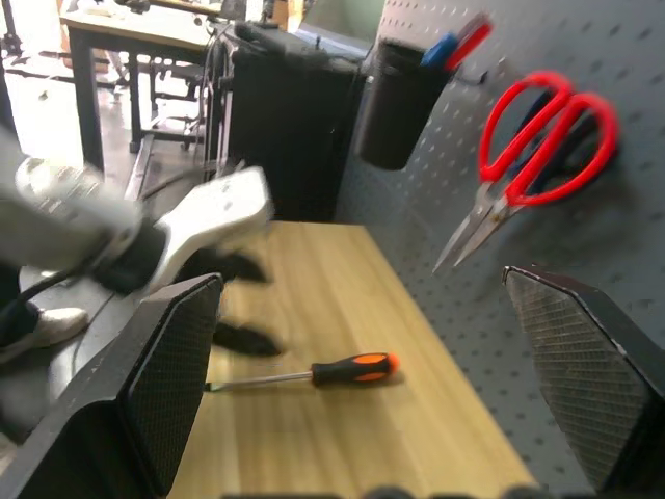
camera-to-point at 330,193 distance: 81.6 cm.
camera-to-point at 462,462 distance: 33.3 cm.
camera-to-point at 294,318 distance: 44.6 cm.
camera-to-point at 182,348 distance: 7.9 cm.
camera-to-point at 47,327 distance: 105.3 cm.
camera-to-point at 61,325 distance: 108.3 cm.
